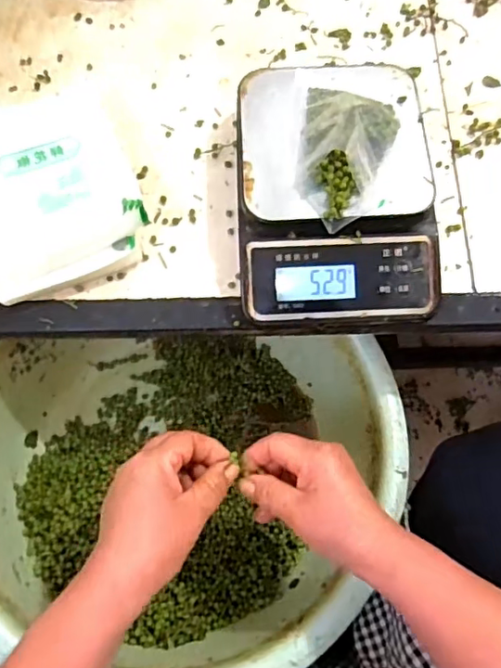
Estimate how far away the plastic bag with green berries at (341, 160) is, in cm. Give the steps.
Edge pixels: (333, 89), (333, 233)
Real size: about 10.8 cm
Size in the image = 233 - 89 = 144 px
Focal length: about 560 px
Distance from the camera = focal length * real size / size in the image = 560 * 10.8 / 144 = 42.0 cm
